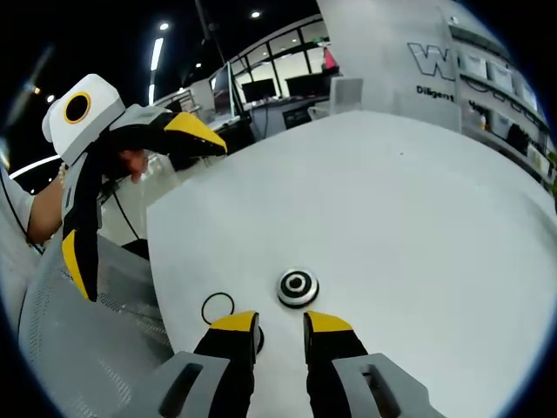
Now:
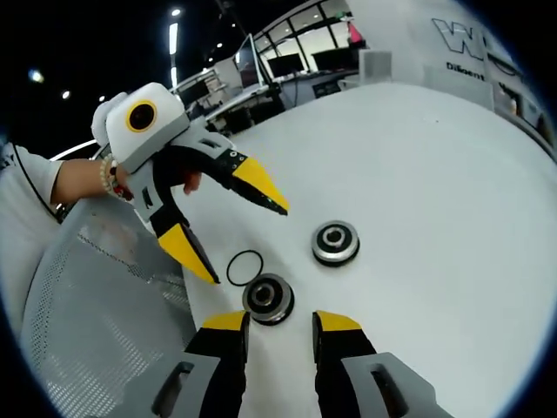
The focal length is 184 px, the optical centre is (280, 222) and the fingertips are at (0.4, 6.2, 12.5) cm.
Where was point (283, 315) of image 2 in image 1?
[256, 351]
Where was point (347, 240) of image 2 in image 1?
[308, 286]
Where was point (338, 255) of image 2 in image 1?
[300, 299]
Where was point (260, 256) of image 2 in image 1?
[231, 299]
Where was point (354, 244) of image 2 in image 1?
[314, 288]
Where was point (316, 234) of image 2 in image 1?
[280, 280]
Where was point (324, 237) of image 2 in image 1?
[287, 283]
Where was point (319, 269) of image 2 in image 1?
[285, 311]
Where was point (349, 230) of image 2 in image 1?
[309, 276]
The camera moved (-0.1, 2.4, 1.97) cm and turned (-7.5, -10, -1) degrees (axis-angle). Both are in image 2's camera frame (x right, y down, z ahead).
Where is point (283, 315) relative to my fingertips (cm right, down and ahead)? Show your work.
In image 1: (256, 351)
Lens distortion: too large to triangulate
Depth by eye ≈ 12.9 cm
Right of the camera ≈ 0.2 cm
Down from the camera ≈ 7.1 cm
Offset = (right, down, depth) − fingertips = (0.2, 7.1, 12.9) − (0.4, 6.2, 12.5) = (-0.2, 0.9, 0.4) cm
Would closing now pinch that exact spot? yes
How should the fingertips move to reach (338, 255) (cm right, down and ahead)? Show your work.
In image 1: (300, 299)
Lens distortion: too large to triangulate
Depth by eye ≈ 14.1 cm
Right of the camera ≈ 4.6 cm
Down from the camera ≈ 2.6 cm
Offset = (right, down, depth) − fingertips = (4.6, 2.6, 14.1) − (0.4, 6.2, 12.5) = (4.2, -3.6, 1.6) cm
Would closing now pinch that exact spot? no
